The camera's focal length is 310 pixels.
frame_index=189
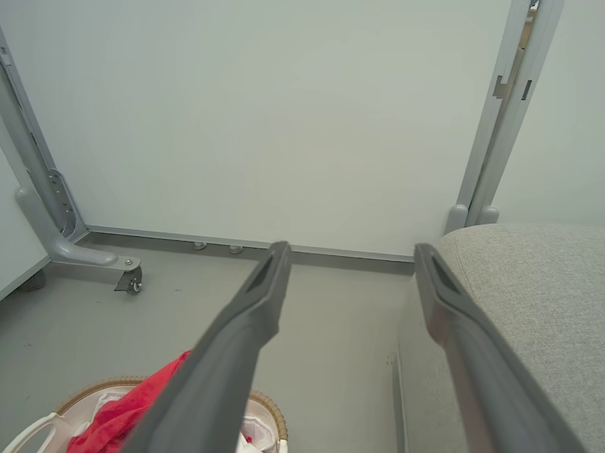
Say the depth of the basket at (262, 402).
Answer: 39.5 centimeters
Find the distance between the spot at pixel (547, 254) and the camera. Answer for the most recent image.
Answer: 30.9 centimeters
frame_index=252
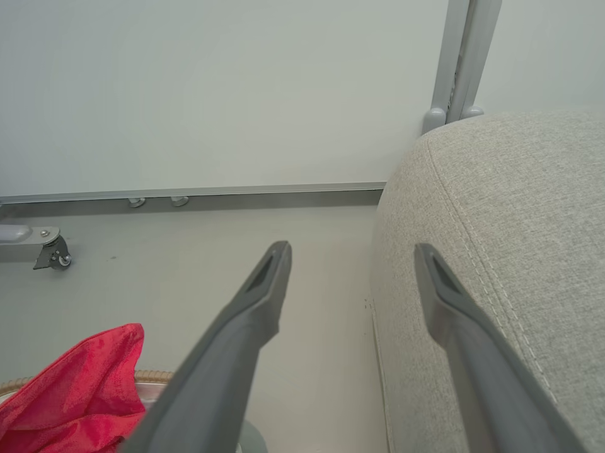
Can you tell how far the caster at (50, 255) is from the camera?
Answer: 65.4 centimeters
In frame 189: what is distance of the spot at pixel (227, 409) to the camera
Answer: 6.5 centimeters
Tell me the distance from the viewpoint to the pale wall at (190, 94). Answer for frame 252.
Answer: 57.5 centimeters
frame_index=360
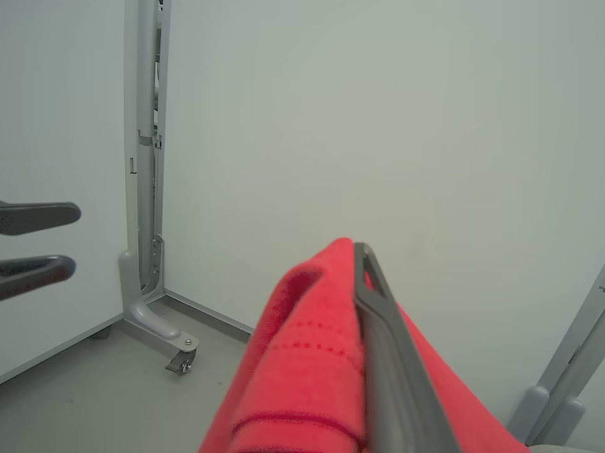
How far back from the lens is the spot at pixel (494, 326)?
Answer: 55.0 centimeters
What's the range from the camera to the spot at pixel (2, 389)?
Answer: 66.0 centimeters
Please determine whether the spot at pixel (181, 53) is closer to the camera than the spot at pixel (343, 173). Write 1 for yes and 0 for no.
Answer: 0
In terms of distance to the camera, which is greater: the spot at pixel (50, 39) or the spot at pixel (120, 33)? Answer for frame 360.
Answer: The spot at pixel (120, 33)
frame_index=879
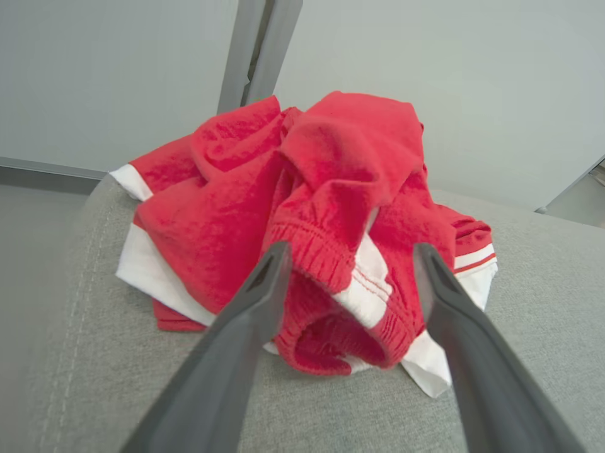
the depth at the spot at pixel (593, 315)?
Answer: 29.3 centimeters
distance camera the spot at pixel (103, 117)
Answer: 52.8 centimeters
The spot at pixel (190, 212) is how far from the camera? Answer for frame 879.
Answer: 16.9 centimeters
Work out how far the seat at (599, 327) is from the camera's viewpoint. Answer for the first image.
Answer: 21.8 centimeters
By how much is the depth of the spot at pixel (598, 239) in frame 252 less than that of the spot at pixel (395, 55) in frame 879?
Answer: 38.2 centimeters
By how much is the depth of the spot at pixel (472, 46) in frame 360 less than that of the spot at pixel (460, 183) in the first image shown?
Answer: 16.5 centimeters
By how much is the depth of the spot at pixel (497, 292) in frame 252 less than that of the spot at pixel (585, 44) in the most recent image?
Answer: 38.8 centimeters
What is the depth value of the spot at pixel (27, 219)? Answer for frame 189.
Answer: 74.0 centimeters
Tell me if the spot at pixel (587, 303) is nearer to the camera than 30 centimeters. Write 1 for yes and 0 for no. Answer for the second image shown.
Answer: 1
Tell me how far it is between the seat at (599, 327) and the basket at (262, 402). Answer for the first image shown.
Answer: 38.0 centimeters
